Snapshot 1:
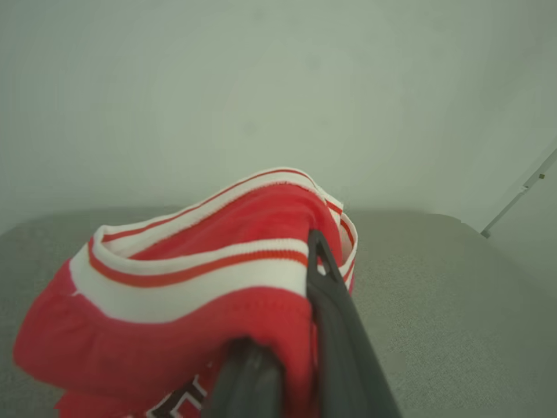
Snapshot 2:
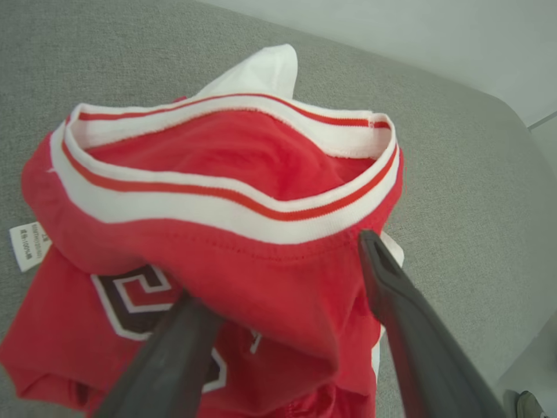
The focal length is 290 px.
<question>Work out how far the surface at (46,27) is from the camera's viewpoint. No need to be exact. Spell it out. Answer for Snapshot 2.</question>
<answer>eight inches</answer>
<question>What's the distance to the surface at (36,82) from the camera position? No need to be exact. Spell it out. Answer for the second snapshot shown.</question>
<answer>seven inches</answer>
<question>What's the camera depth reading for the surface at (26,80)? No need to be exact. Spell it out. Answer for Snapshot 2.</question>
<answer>seven inches</answer>
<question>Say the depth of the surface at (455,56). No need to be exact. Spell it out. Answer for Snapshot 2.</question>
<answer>eighteen inches</answer>
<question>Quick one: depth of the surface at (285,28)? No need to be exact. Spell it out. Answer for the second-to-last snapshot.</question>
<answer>fourteen inches</answer>
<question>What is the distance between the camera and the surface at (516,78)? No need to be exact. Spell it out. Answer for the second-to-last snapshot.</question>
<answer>eighteen inches</answer>
